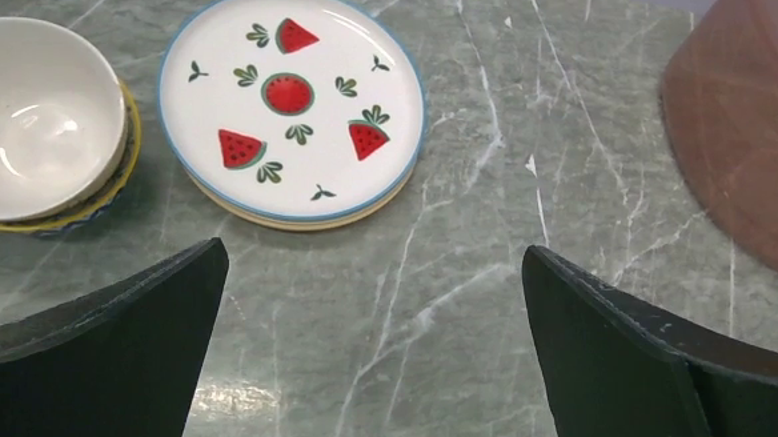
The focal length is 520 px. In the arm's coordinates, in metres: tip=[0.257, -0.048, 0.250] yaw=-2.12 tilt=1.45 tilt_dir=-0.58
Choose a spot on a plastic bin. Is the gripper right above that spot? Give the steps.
Plastic bin: pixel (742, 80)
Where the gripper would land: (298, 408)
Gap right in the picture ~ 0.342 m
Gap up in the picture ~ 0.262 m
Picture right, in the arm's axes = (cos(yaw), sin(yaw)) = (cos(-2.12), sin(-2.12)) = (-0.522, -0.853)
Picture up, in the arm's axes = (-sin(yaw), cos(yaw)) = (0.853, -0.522)
Move = gap right * picture right + gap up * picture up = 0.342 * (-0.522, -0.853) + 0.262 * (0.853, -0.522) = (0.045, -0.428) m
New position = tip + move = (0.257, -0.048) + (0.045, -0.428) = (0.302, -0.476) m
Length of the move = sqrt(0.045**2 + (-0.428)**2) = 0.430 m
Lined up (within 0.02 m)? 0.430 >= 0.02, so no
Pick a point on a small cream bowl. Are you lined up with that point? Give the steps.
Small cream bowl: pixel (45, 100)
Where the gripper would land: (298, 408)
Gap right in the picture ~ -0.186 m
Gap up in the picture ~ 0.163 m
Picture right, in the arm's axes = (cos(yaw), sin(yaw)) = (cos(-2.12), sin(-2.12)) = (-0.522, -0.853)
Picture up, in the arm's axes = (-sin(yaw), cos(yaw)) = (0.853, -0.522)
Move = gap right * picture right + gap up * picture up = -0.186 * (-0.522, -0.853) + 0.163 * (0.853, -0.522) = (0.236, 0.074) m
New position = tip + move = (0.257, -0.048) + (0.236, 0.074) = (0.493, 0.026) m
Length of the move = sqrt(0.236**2 + 0.074**2) = 0.247 m
Lined up (within 0.02 m)? 0.247 >= 0.02, so no
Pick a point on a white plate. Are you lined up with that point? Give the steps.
White plate: pixel (292, 97)
Where the gripper would land: (298, 408)
Gap right in the picture ~ -0.033 m
Gap up in the picture ~ 0.222 m
Picture right, in the arm's axes = (cos(yaw), sin(yaw)) = (cos(-2.12), sin(-2.12)) = (-0.522, -0.853)
Picture up, in the arm's axes = (-sin(yaw), cos(yaw)) = (0.853, -0.522)
Move = gap right * picture right + gap up * picture up = -0.033 * (-0.522, -0.853) + 0.222 * (0.853, -0.522) = (0.207, -0.088) m
New position = tip + move = (0.257, -0.048) + (0.207, -0.088) = (0.464, -0.136) m
Length of the move = sqrt(0.207**2 + (-0.088)**2) = 0.225 m
Lined up (within 0.02 m)? 0.225 >= 0.02, so no
